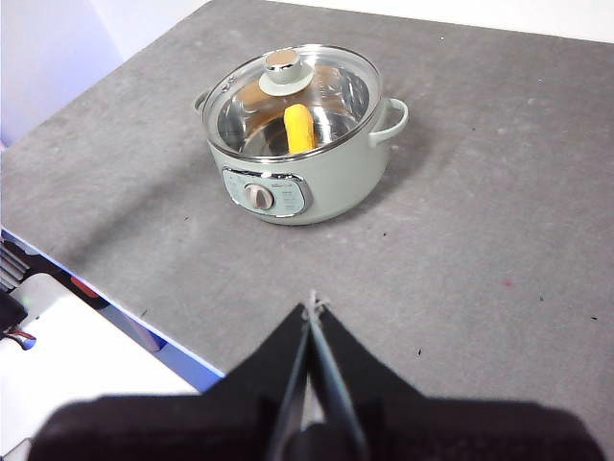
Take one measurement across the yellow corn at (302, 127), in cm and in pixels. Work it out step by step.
Real span ≈ 3.8 cm
Endpoints: (286, 130), (312, 126)
Apparent span = √((312 - 286)² + (130 - 126)²) = 26 px
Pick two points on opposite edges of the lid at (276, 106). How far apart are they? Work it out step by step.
Real span ≈ 23.0 cm
Endpoints: (204, 120), (380, 87)
Apparent span = √((380 - 204)² + (120 - 87)²) = 179 px
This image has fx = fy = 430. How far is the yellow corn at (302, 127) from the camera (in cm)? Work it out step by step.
Depth = focal length × real span / apparent span = 430 × 3.8 / 26 = 62.8 cm
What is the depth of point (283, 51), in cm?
52.5
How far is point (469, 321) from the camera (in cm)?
47.3
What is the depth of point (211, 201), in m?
0.661
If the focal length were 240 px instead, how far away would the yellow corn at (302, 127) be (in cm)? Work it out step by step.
Depth = focal length × real span / apparent span = 240 × 3.8 / 26 = 35.1 cm
